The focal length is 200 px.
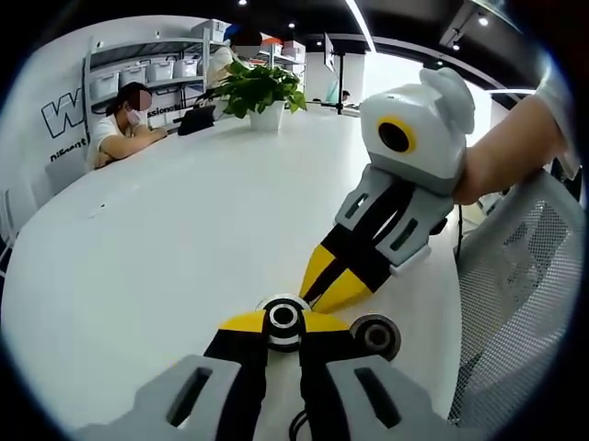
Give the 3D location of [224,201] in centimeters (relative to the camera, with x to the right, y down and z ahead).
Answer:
(-10.0, -3.4, 27.4)

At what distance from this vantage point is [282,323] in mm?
115

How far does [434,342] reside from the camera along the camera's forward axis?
0.111m

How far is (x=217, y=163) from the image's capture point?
0.409 metres

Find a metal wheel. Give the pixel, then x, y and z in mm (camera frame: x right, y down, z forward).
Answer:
[282,318], at (-6, 61, 117)

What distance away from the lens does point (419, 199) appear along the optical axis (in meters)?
0.116

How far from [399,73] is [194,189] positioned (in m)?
5.588

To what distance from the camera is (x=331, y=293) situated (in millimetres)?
126

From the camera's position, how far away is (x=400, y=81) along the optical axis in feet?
11.017

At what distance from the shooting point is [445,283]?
6.34 inches

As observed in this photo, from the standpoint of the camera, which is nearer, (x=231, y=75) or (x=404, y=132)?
(x=404, y=132)

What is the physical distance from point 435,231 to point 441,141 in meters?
0.062

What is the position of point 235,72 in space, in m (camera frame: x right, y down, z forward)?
(-0.228, -0.608, 0.576)

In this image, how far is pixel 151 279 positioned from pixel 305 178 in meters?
0.288

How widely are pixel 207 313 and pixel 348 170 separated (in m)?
0.365

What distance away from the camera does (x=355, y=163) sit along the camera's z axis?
42.8cm

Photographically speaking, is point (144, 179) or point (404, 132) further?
point (144, 179)

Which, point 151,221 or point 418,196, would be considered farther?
point 151,221
